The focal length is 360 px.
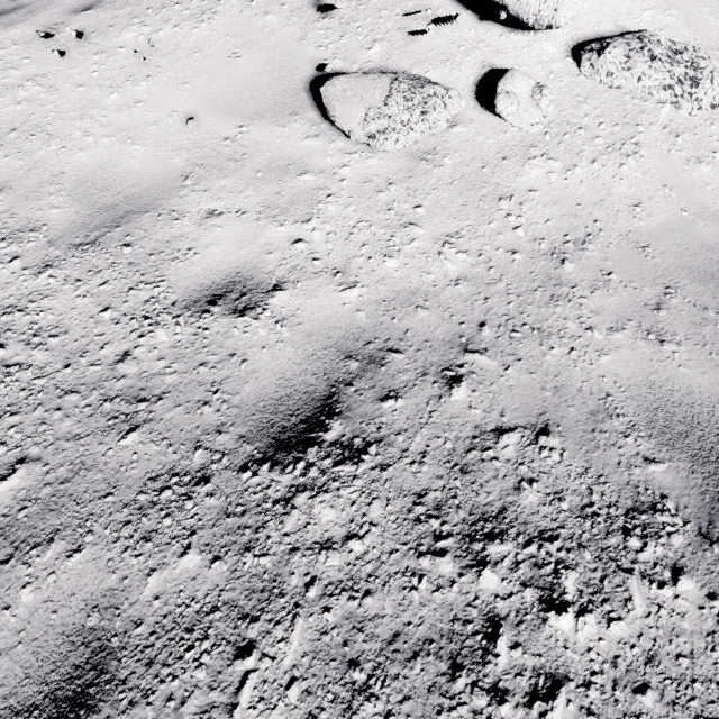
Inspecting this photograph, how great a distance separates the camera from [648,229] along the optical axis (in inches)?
106

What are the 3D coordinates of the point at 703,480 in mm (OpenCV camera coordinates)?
(1639, 575, 1711)

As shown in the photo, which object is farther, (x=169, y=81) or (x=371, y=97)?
(x=169, y=81)

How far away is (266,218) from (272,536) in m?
2.14

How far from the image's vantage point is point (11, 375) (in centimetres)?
210

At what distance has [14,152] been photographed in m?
2.91

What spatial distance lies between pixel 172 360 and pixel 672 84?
174 inches

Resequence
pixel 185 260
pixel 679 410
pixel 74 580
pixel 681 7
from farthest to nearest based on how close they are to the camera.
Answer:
pixel 681 7
pixel 185 260
pixel 679 410
pixel 74 580

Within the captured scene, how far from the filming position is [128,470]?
180 centimetres

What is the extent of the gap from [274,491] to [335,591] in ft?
1.66

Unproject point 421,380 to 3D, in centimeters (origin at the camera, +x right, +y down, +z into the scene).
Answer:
(35, 12, 203)

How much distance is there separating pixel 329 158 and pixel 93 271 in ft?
6.38

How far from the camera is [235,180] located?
282cm

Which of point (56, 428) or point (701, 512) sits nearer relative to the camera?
point (701, 512)

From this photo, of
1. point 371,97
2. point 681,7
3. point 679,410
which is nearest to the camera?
point 679,410

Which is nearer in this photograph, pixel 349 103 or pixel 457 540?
pixel 457 540

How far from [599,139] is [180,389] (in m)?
3.63

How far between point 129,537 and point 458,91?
3715mm

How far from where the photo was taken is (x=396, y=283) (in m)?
2.43

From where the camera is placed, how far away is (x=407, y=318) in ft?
7.49

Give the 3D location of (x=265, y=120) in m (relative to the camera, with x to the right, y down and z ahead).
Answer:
(-0.82, -2.09, 3.15)

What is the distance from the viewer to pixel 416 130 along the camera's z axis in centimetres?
284

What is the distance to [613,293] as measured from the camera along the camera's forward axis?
235cm
